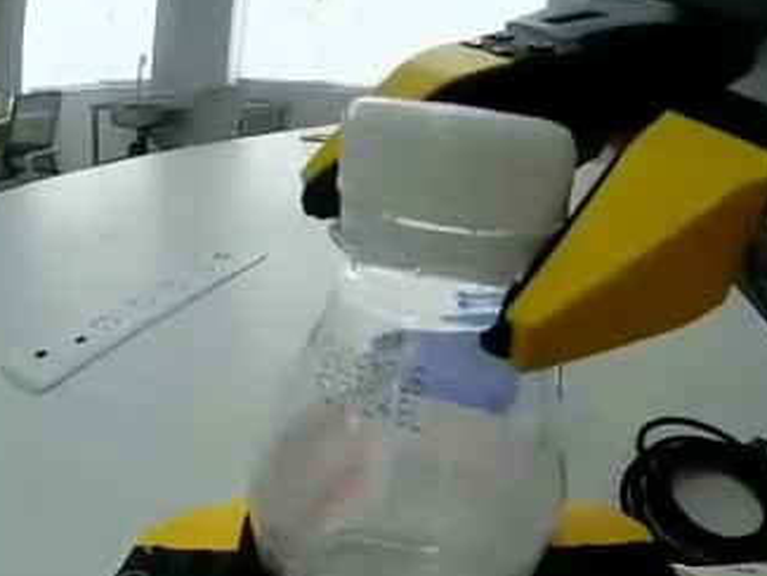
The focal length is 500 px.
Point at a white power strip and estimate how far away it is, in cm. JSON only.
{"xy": [43, 362], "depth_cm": 27.2}
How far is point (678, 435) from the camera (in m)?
0.259
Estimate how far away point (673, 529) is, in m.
0.192
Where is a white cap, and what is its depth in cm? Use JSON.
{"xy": [454, 190], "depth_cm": 5.6}
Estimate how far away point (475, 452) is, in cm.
6.6
